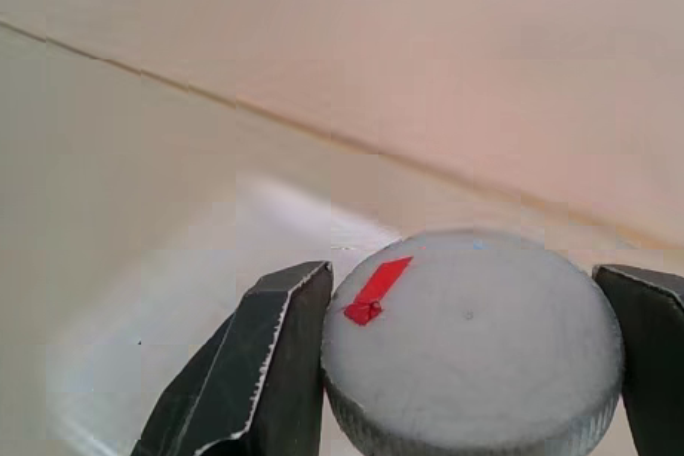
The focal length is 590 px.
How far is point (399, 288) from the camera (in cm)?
9.7
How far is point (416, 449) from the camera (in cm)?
7.5
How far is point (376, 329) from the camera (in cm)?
9.0
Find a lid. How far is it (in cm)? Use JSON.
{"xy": [471, 357], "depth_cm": 8.4}
